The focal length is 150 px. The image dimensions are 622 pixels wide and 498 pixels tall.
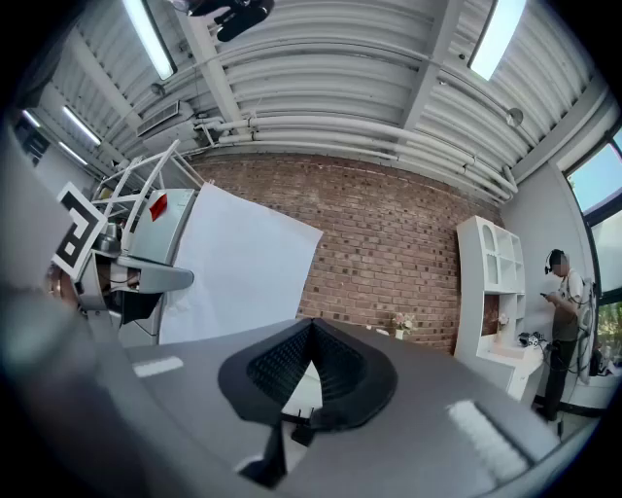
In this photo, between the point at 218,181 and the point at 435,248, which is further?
the point at 218,181

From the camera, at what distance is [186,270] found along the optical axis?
16.0 cm

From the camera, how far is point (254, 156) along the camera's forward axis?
1.53 m

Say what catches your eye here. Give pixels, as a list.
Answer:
- sheet [238, 263]

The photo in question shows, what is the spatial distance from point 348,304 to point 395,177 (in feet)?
4.38

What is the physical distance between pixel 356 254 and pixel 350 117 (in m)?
1.39

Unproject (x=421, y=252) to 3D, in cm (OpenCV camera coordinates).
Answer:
(94.2, 4.6, 110.2)

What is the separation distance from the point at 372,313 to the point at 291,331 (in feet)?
3.68

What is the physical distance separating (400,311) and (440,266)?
56.0 cm

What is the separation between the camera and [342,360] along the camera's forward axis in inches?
2.76

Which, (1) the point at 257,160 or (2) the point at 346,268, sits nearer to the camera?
(2) the point at 346,268

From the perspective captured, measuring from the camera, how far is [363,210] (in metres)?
1.24

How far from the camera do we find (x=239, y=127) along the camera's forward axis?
3.862ft

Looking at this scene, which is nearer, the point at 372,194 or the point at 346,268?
the point at 346,268

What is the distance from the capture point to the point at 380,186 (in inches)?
51.41

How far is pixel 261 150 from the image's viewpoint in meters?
1.54

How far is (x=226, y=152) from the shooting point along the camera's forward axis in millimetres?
1605

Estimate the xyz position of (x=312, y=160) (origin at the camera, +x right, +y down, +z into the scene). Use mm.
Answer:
(-2, -924, 1441)
